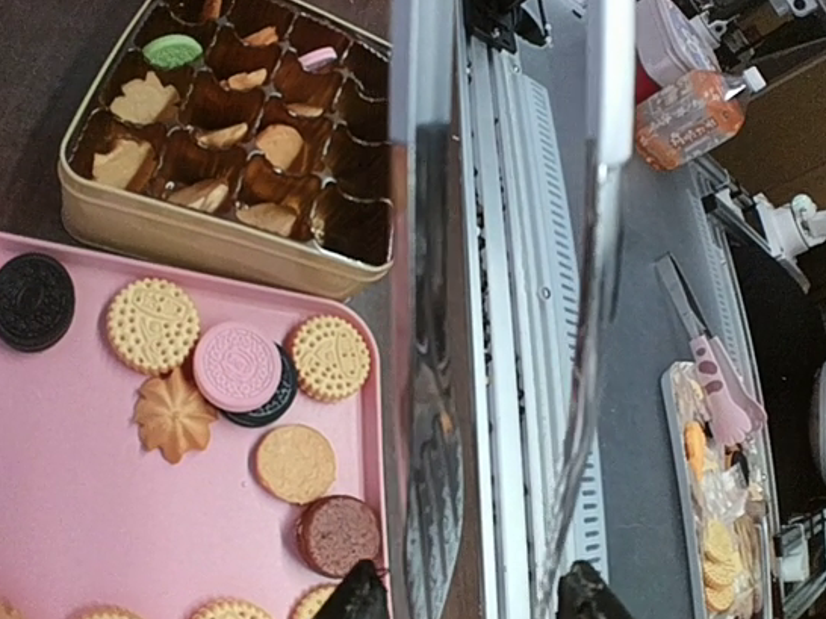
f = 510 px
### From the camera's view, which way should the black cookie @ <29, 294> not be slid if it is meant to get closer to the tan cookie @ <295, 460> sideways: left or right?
left

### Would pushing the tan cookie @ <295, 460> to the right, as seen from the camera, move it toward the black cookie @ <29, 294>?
no

